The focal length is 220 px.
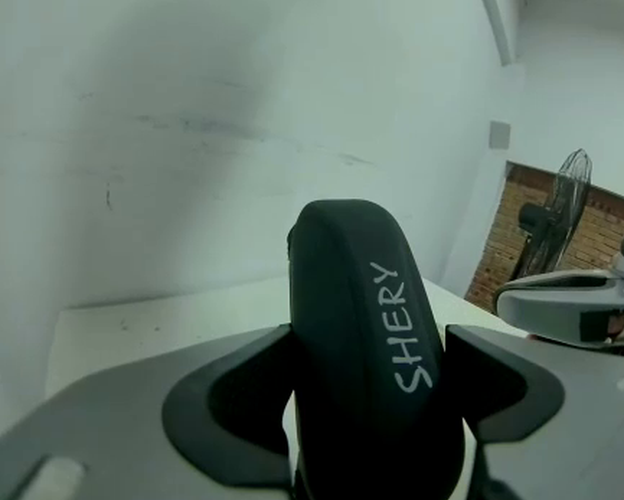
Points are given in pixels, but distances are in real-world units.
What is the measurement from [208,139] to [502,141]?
171.4 cm

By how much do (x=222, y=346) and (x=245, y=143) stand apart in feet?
1.053

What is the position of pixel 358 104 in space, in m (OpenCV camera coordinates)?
(0.088, -0.319, 0.408)

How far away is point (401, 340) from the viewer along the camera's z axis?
0.085 meters

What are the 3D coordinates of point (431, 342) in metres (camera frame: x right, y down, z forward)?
(0.052, 0.044, 0.086)

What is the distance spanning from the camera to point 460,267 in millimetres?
1500

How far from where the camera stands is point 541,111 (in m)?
0.779

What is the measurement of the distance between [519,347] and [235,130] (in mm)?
396

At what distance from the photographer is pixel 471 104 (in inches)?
28.91

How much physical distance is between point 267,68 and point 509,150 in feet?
5.536

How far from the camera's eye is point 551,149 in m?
0.802

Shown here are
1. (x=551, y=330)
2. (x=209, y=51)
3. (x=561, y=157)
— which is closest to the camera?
(x=551, y=330)

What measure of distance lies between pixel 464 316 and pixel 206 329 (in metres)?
0.521

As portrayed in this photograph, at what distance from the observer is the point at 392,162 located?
559 mm

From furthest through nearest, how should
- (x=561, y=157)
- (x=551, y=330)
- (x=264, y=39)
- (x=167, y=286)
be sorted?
(x=561, y=157)
(x=167, y=286)
(x=264, y=39)
(x=551, y=330)

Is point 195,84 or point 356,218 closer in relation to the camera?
point 356,218

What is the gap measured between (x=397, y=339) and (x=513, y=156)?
5.867 ft

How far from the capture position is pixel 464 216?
4.288 ft

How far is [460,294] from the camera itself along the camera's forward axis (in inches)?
63.48

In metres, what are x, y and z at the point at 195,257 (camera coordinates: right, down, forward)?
(-0.196, 0.014, 0.362)

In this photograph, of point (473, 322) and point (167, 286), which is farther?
point (473, 322)

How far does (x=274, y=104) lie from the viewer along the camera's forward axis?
0.322 m

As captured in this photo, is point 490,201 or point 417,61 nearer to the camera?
point 417,61
